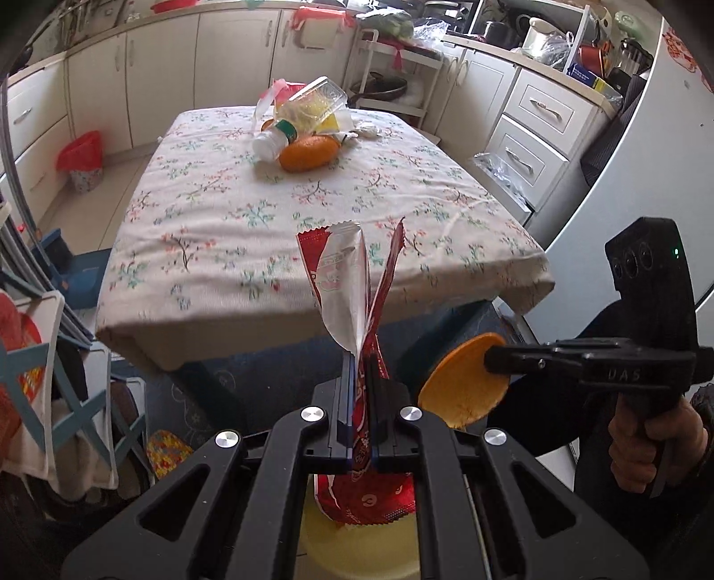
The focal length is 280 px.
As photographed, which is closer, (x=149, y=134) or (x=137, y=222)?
(x=137, y=222)

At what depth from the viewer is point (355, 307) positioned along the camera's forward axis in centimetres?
12.2

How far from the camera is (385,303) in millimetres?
219

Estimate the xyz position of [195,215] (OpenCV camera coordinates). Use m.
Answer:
(-0.150, -0.070, 0.221)

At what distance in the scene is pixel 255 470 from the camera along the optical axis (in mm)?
63

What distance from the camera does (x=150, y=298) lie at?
15.7 centimetres

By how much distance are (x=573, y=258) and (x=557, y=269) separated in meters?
0.060

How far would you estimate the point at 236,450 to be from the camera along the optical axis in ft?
0.200

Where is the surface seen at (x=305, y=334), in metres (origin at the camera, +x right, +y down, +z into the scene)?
(-0.039, 0.035, 0.216)

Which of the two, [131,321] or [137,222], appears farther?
[137,222]

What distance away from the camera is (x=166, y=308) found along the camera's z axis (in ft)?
0.513

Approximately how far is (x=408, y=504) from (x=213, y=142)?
45.5cm

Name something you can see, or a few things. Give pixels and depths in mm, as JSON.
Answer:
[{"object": "table", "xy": [297, 205], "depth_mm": 262}]

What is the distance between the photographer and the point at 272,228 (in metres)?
0.232

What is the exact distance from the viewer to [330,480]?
0.083 metres

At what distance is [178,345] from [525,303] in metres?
0.456

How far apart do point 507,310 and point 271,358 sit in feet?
2.342

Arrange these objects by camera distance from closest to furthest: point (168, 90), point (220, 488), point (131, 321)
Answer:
point (220, 488) < point (131, 321) < point (168, 90)
